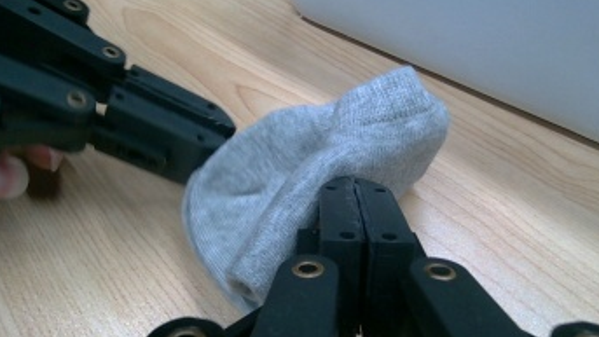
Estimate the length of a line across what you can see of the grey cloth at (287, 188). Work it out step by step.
Physical size ≈ 7.2 cm
Edges: (200, 257), (420, 85)
Size in the image = √((420 - 200)² + (257 - 85)²) = 279 px
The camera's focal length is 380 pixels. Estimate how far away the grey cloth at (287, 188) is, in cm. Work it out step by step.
Distance from the camera = focal length × physical size / size in the image = 380 × 7.2 / 279 = 9.8 cm
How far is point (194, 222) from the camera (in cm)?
10.3
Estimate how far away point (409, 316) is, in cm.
7.2
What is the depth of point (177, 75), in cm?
20.4
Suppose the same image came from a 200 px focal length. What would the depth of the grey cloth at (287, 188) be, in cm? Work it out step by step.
Distance from the camera = focal length × physical size / size in the image = 200 × 7.2 / 279 = 5.2 cm
